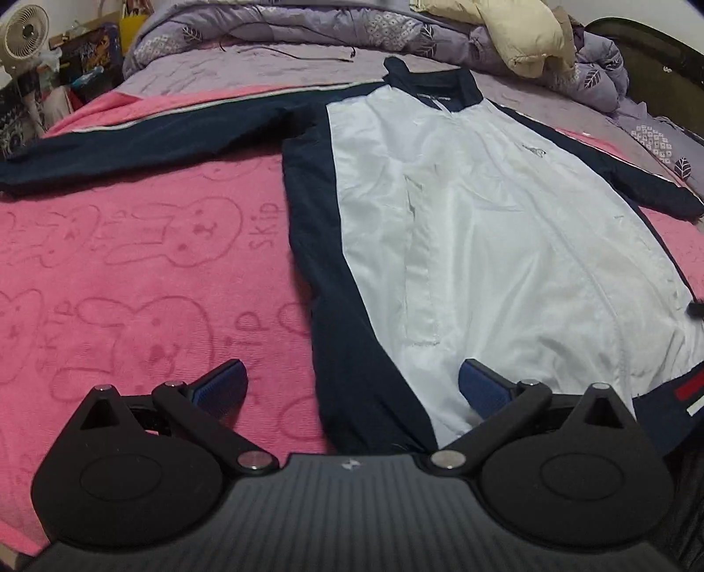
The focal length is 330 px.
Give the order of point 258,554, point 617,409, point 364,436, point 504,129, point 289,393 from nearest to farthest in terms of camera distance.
point 258,554 < point 617,409 < point 364,436 < point 289,393 < point 504,129

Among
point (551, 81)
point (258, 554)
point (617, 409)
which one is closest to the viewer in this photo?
point (258, 554)

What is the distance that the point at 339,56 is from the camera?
0.672m

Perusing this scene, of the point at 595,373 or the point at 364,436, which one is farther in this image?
the point at 595,373

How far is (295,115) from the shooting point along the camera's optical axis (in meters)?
0.280

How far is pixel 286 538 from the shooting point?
0.039 meters

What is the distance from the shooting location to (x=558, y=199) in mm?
275

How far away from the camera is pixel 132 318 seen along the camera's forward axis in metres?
0.153

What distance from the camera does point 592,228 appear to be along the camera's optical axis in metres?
0.250

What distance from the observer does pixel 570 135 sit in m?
0.544

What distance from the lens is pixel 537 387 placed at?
85mm

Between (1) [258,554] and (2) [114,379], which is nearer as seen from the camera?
(1) [258,554]

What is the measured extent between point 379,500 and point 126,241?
0.231m

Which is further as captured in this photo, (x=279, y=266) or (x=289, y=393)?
(x=279, y=266)

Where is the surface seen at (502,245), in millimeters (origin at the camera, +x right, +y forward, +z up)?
(94, 193, 26)

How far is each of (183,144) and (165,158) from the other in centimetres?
3.1

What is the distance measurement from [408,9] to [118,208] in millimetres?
965

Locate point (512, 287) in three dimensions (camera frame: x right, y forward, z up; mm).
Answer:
(86, 164, -1)

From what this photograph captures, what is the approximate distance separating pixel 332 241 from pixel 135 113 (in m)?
0.453

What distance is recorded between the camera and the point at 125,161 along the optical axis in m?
0.250

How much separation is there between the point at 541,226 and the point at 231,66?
69.4 cm

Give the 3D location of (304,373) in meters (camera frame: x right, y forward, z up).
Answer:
(-0.023, 0.148, -0.040)

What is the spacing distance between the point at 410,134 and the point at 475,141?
89 millimetres
